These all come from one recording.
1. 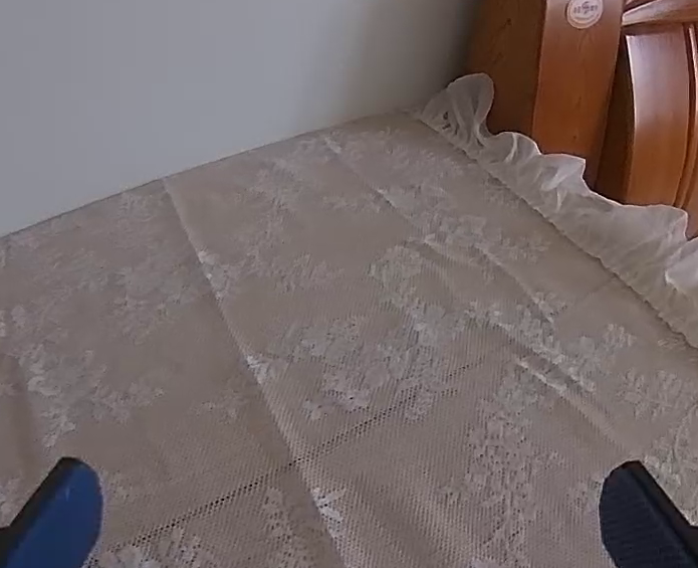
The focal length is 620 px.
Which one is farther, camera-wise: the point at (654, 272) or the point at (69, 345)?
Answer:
The point at (654, 272)
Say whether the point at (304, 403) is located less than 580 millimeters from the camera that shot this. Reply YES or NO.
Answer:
YES
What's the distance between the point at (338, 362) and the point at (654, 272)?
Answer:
Around 258 millimeters
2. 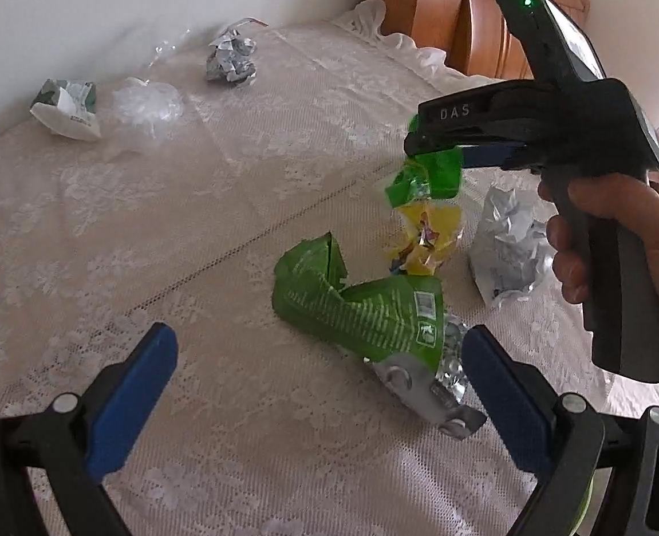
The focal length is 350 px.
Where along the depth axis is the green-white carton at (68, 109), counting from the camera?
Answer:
Around 224 millimeters
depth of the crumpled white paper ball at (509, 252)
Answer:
Around 229 millimeters
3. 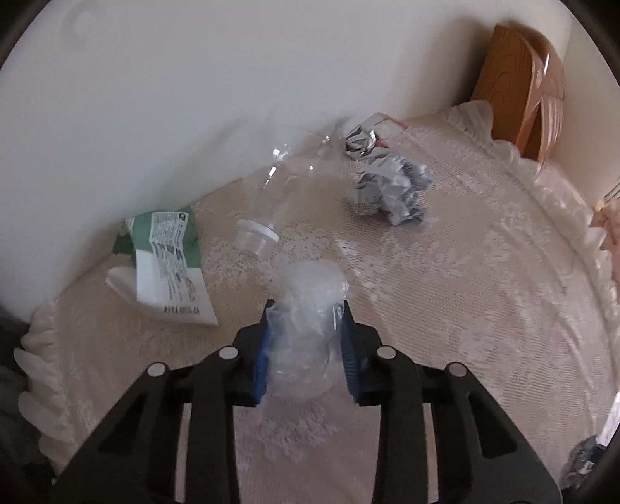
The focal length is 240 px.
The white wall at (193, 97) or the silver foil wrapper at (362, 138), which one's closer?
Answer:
The white wall
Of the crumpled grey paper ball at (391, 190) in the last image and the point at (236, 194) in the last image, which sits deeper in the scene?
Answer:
The point at (236, 194) in the last image
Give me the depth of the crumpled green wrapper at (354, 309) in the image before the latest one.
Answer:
Around 188 millimeters
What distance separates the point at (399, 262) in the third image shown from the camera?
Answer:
Around 163 millimeters
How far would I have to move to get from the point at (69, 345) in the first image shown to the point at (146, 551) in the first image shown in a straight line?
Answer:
Around 154 millimeters
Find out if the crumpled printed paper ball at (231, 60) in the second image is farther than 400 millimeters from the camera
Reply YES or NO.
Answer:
NO
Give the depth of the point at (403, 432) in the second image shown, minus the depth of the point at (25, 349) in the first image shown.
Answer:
-175 millimeters
